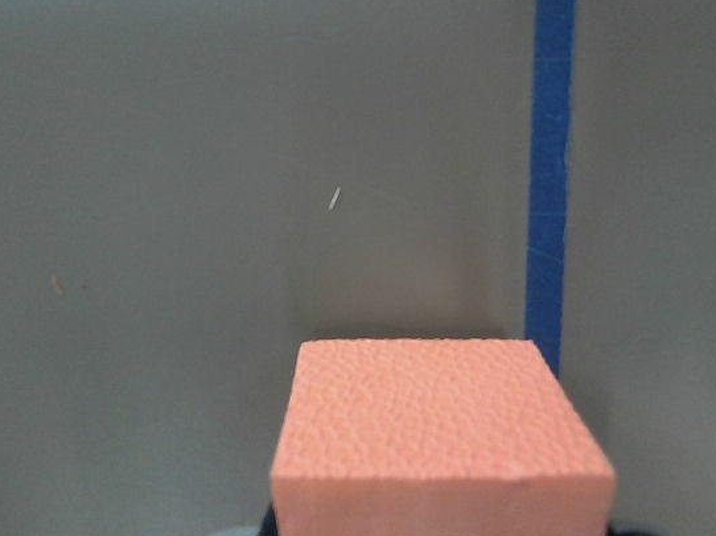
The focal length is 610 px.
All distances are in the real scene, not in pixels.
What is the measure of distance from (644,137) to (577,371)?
0.209 ft

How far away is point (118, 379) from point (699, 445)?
6.39 inches

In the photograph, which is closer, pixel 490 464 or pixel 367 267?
pixel 490 464

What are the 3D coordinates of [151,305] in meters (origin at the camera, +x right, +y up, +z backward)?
(-0.055, -0.010, -0.166)

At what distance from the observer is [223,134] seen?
0.157 meters

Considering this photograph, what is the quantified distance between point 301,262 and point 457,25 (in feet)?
0.234

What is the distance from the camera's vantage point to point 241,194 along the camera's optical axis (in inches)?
6.29

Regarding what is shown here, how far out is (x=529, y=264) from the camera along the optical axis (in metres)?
0.161

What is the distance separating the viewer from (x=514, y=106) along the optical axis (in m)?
0.153

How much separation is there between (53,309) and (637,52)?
165 millimetres

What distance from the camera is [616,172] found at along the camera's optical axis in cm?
15.6

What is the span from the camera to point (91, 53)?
0.154 meters

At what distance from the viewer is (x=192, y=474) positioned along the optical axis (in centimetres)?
17.4

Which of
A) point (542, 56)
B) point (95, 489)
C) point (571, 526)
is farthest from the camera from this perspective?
point (95, 489)

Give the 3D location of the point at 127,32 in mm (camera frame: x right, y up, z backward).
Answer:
(-57, 58, -153)

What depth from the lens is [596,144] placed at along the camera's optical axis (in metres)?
0.155

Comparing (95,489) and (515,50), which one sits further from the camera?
(95,489)

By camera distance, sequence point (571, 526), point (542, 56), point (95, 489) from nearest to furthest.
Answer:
1. point (571, 526)
2. point (542, 56)
3. point (95, 489)

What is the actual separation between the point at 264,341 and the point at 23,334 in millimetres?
66

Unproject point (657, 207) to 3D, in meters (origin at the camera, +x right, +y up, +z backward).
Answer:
(0.078, 0.016, -0.157)

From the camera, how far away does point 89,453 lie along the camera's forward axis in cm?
17.4

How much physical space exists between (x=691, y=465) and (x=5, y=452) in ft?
0.634
